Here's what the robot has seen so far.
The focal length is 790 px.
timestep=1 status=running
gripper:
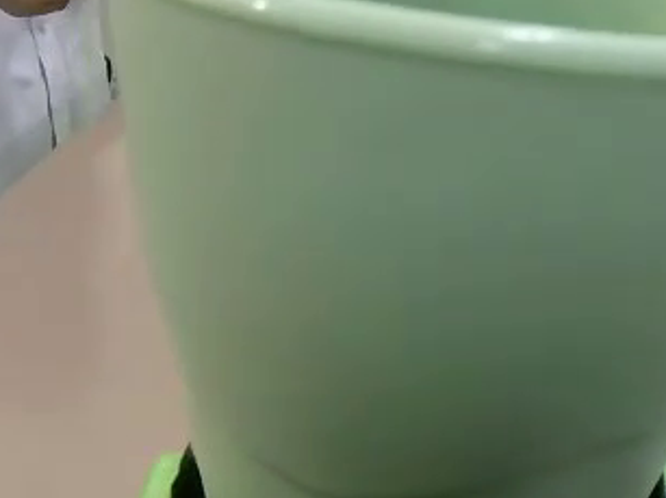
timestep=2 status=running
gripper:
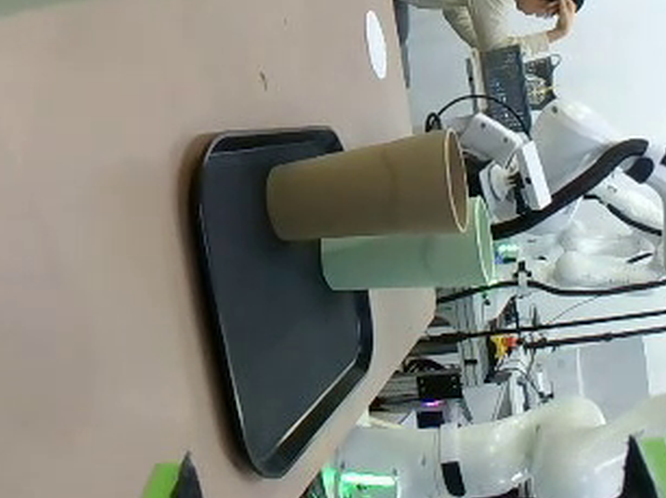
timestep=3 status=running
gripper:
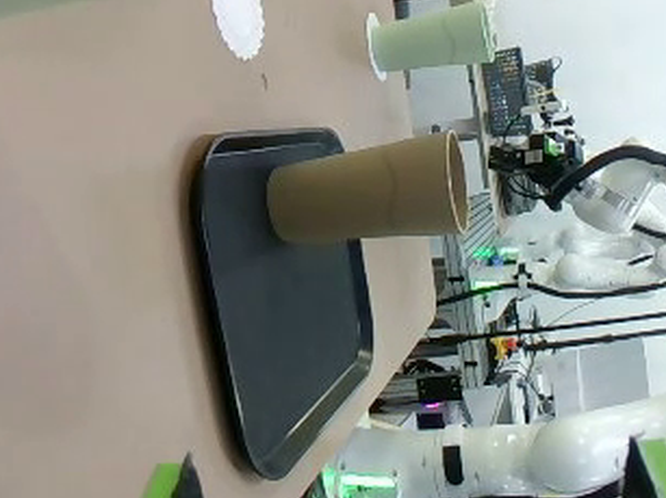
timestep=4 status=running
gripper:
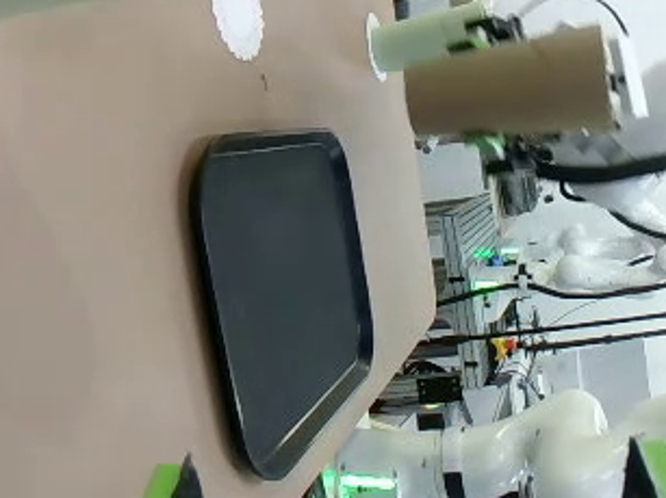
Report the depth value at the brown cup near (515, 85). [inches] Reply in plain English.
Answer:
Depth: 23.0 in.
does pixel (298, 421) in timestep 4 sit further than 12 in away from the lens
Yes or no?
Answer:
yes
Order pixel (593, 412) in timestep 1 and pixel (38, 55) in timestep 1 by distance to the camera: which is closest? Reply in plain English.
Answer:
Pixel (593, 412) in timestep 1 is closest.
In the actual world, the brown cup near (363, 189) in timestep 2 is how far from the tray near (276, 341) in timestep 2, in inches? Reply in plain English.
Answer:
Somewhere around 5.6 in.
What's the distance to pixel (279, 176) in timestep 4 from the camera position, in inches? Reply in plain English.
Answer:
26.9 in or so.
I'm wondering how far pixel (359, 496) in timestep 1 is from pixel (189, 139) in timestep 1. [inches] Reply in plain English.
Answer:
It comes to 1.6 in.
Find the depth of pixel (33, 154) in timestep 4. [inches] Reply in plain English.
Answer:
Around 15.0 in.
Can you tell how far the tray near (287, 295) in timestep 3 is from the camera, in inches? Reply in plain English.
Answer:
About 26.6 in.
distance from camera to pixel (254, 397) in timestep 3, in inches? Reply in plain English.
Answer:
The camera is 23.1 in from pixel (254, 397) in timestep 3.
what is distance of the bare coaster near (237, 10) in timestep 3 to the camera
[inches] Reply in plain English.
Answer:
It's about 25.2 in away.
